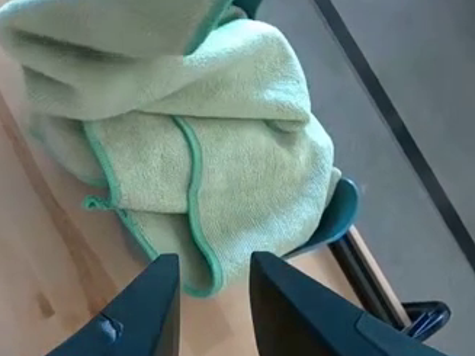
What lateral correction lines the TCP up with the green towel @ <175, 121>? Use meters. 0.015m left, more or less.
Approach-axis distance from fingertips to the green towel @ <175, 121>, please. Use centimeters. 21.4cm more.
